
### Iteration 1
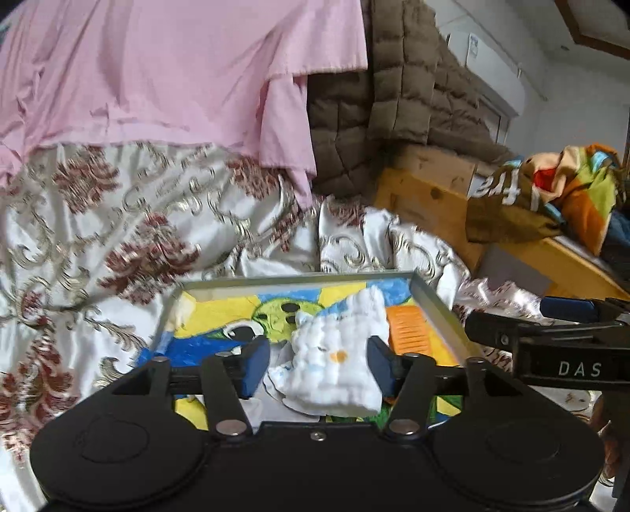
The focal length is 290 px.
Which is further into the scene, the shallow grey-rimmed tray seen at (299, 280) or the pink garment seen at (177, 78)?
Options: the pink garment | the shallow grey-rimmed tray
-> the pink garment
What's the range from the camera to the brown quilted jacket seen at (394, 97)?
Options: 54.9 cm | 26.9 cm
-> 54.9 cm
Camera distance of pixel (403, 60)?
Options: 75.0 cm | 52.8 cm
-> 52.8 cm
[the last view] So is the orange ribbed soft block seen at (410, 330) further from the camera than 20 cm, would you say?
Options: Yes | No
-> Yes
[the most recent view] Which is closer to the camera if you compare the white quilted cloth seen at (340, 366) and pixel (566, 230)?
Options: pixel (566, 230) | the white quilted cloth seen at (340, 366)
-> the white quilted cloth seen at (340, 366)

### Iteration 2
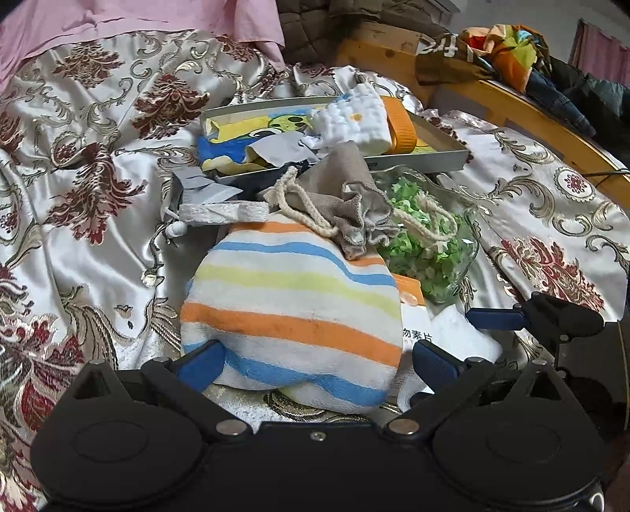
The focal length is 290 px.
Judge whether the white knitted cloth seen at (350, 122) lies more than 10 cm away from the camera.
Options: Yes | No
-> Yes
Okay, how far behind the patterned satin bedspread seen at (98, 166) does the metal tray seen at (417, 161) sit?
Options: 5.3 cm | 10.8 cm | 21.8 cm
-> 10.8 cm
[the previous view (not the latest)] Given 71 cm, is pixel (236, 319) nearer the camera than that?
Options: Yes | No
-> Yes
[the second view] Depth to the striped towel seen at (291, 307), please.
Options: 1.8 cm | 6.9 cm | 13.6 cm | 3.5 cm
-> 13.6 cm
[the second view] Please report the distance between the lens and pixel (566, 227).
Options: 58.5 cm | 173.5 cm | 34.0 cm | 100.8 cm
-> 34.0 cm
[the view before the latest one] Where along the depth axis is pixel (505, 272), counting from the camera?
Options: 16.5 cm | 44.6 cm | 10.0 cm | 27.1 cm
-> 44.6 cm
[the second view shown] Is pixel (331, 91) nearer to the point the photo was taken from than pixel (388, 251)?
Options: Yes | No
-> No
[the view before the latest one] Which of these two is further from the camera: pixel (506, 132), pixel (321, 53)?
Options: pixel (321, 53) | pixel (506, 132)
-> pixel (506, 132)
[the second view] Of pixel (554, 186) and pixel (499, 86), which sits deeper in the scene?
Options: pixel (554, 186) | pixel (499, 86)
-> pixel (499, 86)
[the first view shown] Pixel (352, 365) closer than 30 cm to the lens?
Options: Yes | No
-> Yes
